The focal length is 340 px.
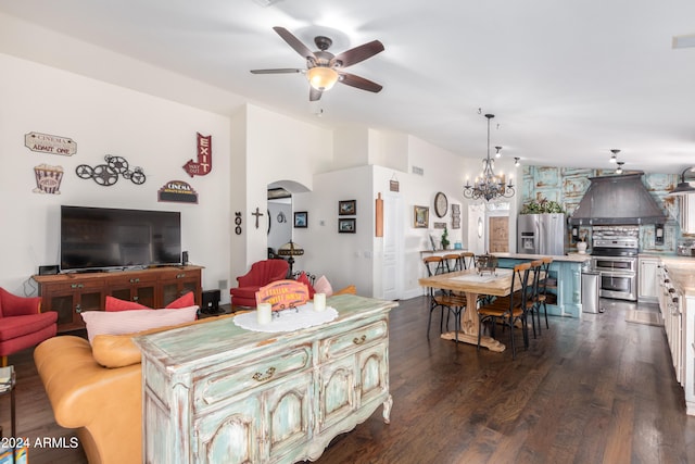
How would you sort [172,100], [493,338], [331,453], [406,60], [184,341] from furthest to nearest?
[172,100], [493,338], [406,60], [331,453], [184,341]

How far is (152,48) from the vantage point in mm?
4062

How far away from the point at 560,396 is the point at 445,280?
159 cm

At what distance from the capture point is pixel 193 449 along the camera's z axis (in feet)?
4.71

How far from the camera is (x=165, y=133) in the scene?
5.67 meters

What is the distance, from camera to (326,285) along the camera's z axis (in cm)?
298

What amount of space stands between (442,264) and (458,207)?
424 centimetres

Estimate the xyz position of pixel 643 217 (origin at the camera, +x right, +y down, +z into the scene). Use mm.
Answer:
(5915, -282, 6879)

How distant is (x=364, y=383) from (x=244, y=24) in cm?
337

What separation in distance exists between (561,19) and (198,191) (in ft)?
18.1

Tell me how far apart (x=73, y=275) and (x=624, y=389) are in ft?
20.2

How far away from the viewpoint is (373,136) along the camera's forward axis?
23.2 ft

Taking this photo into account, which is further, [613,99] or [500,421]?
[613,99]

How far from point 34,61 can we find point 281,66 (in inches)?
130

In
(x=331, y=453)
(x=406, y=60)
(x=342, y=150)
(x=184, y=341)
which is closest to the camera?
(x=184, y=341)

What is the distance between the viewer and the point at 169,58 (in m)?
4.29

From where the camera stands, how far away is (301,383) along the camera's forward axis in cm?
184

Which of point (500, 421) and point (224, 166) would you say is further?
point (224, 166)

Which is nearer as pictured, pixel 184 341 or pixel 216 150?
pixel 184 341

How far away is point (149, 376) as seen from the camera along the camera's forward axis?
1610mm

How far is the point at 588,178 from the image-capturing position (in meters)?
7.75

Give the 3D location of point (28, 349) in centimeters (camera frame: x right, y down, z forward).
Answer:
(-366, 135, 395)

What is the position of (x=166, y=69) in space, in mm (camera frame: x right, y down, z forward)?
(-2461, -2217, 4684)
